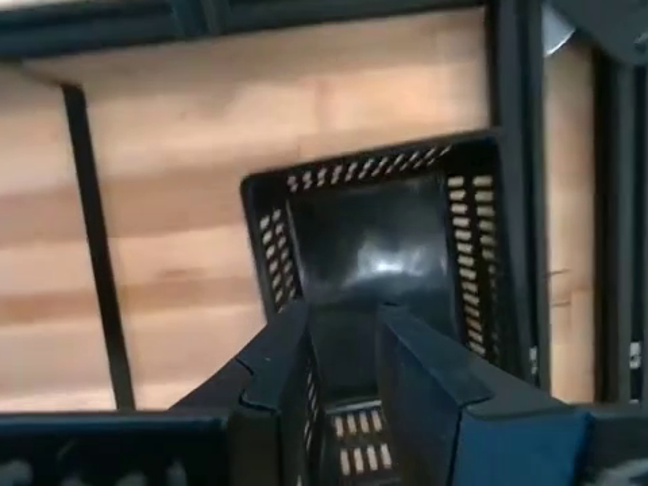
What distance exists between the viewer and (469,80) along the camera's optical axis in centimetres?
23.3

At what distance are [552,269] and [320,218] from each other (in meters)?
0.13

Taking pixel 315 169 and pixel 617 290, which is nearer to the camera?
pixel 315 169

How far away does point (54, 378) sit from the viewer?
9.77 inches

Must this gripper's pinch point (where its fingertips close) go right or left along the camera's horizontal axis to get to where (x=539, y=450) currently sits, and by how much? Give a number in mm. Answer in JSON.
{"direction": "right", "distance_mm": 18}

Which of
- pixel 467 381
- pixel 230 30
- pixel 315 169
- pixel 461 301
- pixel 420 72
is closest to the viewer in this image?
pixel 467 381

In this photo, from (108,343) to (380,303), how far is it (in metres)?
0.16

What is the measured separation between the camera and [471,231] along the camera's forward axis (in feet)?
0.75

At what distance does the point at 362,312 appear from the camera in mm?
250

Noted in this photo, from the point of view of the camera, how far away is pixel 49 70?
0.22 m

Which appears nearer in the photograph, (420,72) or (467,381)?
(467,381)

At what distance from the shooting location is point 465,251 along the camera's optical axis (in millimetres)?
239

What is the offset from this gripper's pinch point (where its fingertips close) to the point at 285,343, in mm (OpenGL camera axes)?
(-11, 1, 29)

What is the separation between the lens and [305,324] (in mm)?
91

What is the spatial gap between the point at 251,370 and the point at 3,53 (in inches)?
9.10

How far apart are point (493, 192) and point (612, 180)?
3.22 inches

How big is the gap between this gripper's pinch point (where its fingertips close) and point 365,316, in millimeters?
144

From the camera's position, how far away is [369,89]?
0.23 metres

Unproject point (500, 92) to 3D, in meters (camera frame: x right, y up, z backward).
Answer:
(0.088, 0.076, -0.225)

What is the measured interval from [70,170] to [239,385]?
0.711 feet

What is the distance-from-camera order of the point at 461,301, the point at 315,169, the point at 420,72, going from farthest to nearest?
the point at 461,301 → the point at 420,72 → the point at 315,169

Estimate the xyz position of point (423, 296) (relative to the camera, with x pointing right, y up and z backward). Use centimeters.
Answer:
(5.5, -3.0, -25.0)

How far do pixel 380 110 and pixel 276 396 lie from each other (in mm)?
197

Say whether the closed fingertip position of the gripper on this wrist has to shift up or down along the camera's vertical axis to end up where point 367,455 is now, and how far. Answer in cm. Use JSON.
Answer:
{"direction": "down", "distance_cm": 9.9}

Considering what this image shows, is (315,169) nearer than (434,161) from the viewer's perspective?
Yes

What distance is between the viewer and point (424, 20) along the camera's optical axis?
22.4 cm

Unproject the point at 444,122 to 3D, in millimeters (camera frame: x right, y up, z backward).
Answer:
(64, 64, -237)
